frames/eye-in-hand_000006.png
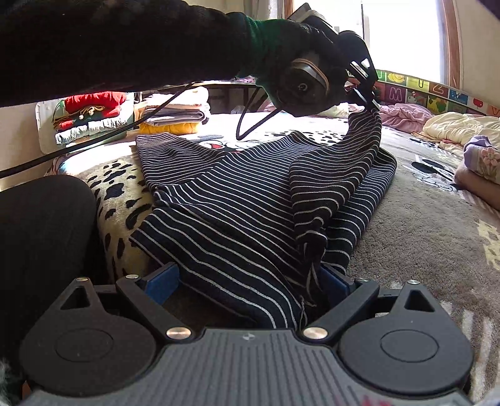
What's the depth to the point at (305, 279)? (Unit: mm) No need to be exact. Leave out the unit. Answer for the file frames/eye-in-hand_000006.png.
141
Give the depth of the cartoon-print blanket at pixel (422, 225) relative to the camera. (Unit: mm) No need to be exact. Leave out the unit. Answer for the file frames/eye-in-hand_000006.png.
202
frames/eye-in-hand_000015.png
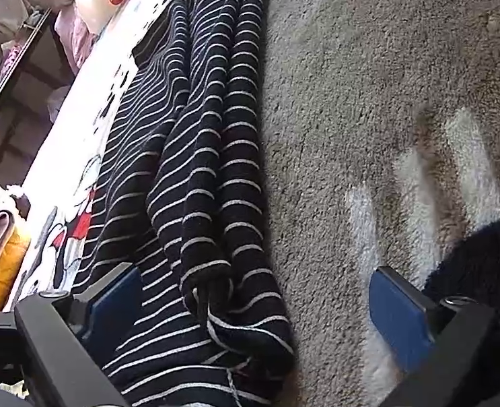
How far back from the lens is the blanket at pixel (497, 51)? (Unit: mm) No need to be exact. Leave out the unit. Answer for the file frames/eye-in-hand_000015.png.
144
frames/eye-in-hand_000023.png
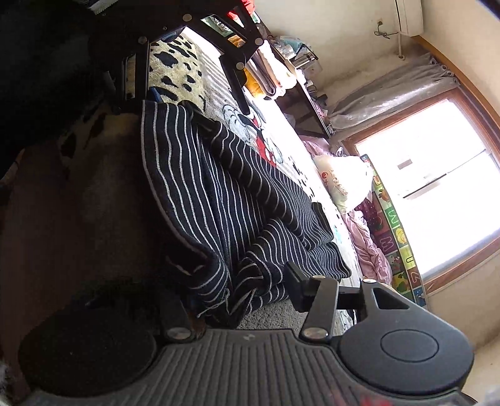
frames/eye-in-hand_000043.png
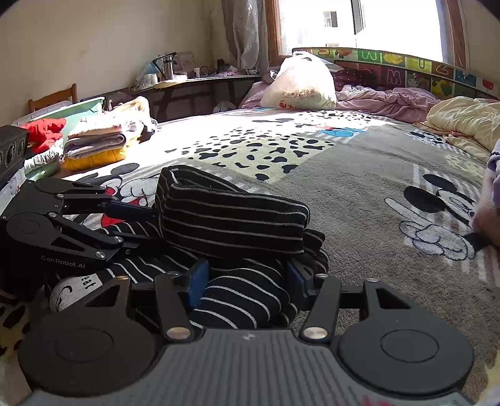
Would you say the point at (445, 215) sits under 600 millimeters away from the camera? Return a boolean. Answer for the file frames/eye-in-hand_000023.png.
False
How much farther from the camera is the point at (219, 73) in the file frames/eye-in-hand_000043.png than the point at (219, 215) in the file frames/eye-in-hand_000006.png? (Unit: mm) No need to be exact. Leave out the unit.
1383
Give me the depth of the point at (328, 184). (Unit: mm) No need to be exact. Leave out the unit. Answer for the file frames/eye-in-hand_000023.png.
1242
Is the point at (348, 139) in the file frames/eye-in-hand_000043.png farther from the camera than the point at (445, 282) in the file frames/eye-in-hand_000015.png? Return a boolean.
True
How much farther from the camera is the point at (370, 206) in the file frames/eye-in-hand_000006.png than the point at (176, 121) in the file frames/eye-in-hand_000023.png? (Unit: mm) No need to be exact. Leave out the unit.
41
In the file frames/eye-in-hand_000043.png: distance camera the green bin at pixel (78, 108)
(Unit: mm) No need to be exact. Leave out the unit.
968
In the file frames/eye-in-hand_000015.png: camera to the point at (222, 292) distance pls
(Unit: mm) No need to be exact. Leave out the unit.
190
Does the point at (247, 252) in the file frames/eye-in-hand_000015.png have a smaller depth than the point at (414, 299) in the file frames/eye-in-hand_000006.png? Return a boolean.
False
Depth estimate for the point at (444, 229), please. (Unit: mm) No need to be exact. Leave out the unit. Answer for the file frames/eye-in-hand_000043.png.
193
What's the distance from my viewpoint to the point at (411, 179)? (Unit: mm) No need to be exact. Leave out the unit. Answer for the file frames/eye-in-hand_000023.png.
1651
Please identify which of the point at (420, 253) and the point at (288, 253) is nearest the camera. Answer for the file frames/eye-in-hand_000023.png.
point at (288, 253)
